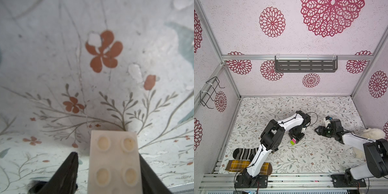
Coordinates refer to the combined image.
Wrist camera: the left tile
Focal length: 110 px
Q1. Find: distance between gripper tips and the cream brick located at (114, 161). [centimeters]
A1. 2.6cm

